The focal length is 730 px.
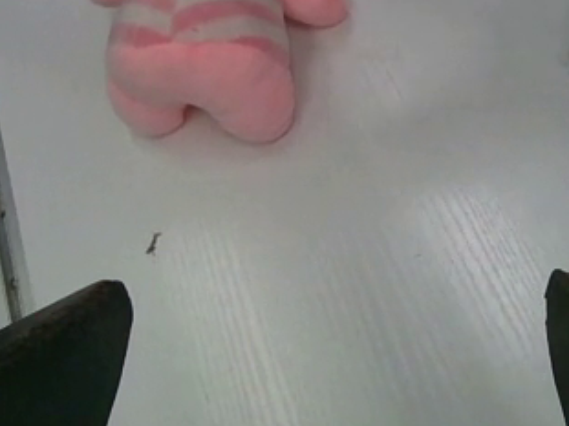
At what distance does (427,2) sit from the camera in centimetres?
37.9

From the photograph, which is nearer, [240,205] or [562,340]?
[562,340]

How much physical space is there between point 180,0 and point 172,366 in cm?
17.0

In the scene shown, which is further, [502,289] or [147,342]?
[147,342]

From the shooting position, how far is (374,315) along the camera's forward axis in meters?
0.327

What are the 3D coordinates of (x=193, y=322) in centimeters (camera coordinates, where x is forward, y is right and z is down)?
(35.4, -4.3, 5.3)

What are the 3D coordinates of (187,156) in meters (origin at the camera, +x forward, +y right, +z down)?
(0.391, -0.050, -0.030)

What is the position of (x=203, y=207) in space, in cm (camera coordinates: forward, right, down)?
(37.6, -4.0, -0.3)

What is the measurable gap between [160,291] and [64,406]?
24.6 cm

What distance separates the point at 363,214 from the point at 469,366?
8.7 centimetres

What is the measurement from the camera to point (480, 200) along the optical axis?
33.0 cm

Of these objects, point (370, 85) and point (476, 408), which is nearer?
point (476, 408)

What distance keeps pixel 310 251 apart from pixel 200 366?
7.4 centimetres

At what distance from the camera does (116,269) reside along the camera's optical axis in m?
0.379

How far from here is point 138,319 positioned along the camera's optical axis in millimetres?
365

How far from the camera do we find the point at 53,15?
0.462m

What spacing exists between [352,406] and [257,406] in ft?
0.144

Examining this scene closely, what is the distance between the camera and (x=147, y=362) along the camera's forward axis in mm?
354

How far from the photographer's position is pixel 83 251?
0.390 meters

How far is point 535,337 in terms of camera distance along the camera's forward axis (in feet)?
0.985

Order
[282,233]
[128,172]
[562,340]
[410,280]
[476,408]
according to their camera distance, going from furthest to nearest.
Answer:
[128,172] > [282,233] > [410,280] > [476,408] > [562,340]

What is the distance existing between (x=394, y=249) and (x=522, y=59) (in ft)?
0.381

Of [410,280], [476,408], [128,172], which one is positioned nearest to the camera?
[476,408]
